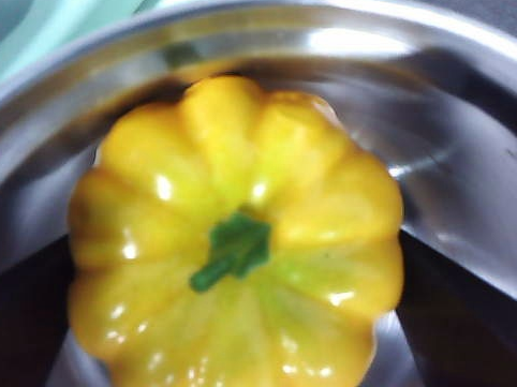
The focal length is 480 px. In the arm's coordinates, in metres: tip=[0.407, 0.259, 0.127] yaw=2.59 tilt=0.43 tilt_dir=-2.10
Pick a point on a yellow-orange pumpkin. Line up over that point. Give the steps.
Yellow-orange pumpkin: pixel (235, 236)
Spot straight below the gripper: (237, 244)
Error right in the image ≈ 0.000 m
Error up in the image ≈ 0.008 m
Image right, in the arm's axes = (cos(yaw), sin(yaw)) = (cos(2.59), sin(2.59)) = (-0.852, 0.524)
Image up, in the arm's axes = (-sin(yaw), cos(yaw)) = (-0.524, -0.852)
Move = error right × image right + error up × image up = 0.000 × (-0.852, 0.524) + 0.008 × (-0.524, -0.852) = (-0.004, -0.007) m
Target = tip + move = (0.407, 0.259) + (-0.004, -0.007) = (0.403, 0.252) m
Distance to move = √((-0.004)² + (-0.007)²) = 0.008 m
Lined up before moving (within 0.02 m)? 0.008 < 0.02, so yes
